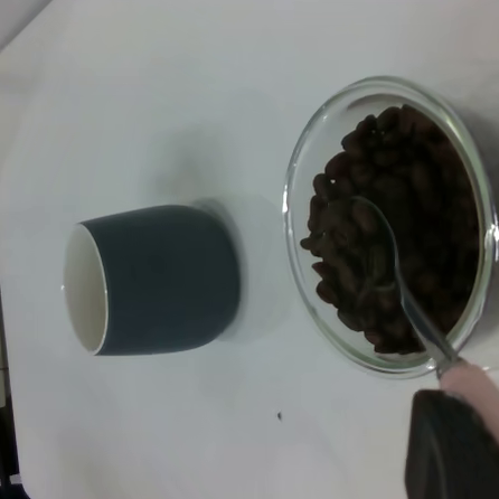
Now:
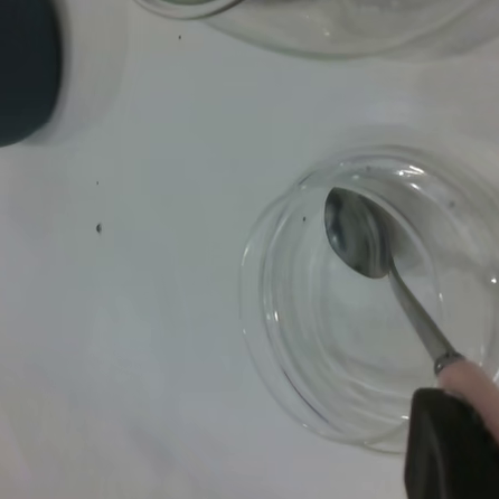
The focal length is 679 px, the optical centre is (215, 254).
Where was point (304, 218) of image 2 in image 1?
hidden
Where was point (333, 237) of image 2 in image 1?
hidden
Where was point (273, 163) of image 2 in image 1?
hidden
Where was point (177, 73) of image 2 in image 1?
hidden
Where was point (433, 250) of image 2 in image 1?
out of view
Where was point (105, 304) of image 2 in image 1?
[293, 483]
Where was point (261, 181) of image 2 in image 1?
hidden
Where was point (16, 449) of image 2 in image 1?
out of view
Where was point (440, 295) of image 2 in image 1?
out of view
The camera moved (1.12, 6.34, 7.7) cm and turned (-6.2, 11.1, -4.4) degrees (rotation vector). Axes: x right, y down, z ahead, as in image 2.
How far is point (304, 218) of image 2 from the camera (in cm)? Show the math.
Same point in image 1: hidden, so can't triangulate
Estimated depth ≈ 22.4 cm
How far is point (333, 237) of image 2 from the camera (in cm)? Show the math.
Same point in image 1: hidden, so can't triangulate
Estimated depth ≈ 21.0 cm
